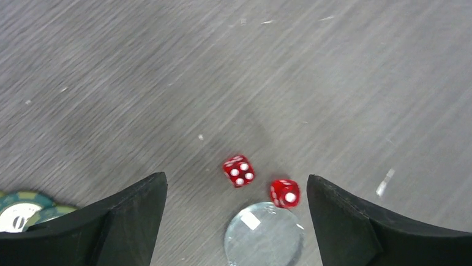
the red die at [237, 168] depth along approach from the gripper tips = 2.8cm
the green-rimmed chip at [10, 211] left or right of hand = Left
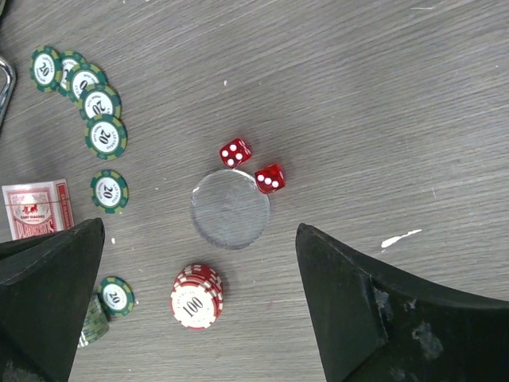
the red-backed card deck at [36, 200] depth along approach from the gripper tips = 11.5cm
the red-backed card deck at [36, 200] left or right of hand = Left
